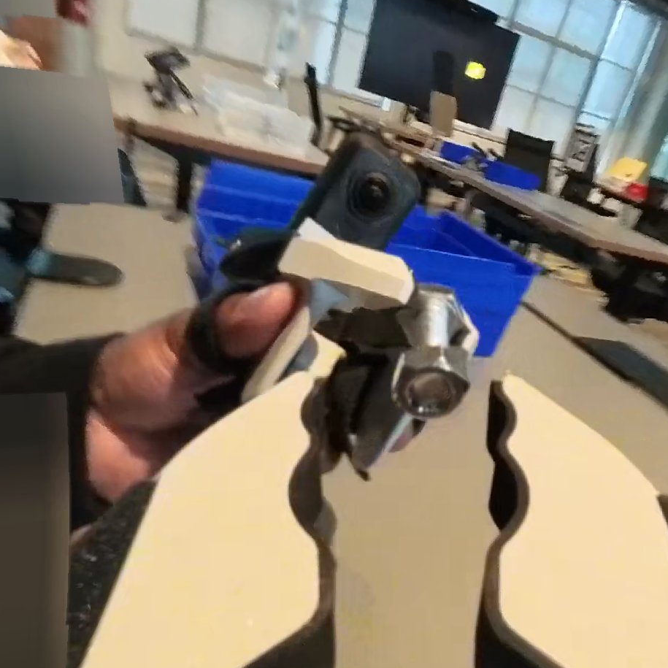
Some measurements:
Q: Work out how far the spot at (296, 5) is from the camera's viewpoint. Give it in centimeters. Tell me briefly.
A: Close to 231.9 cm.
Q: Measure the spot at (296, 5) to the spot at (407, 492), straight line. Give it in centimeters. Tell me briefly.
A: Best guess: 232.0 cm.
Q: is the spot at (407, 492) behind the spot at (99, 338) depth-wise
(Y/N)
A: Y.
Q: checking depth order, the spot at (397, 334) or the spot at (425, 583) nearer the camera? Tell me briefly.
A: Going with the spot at (397, 334).
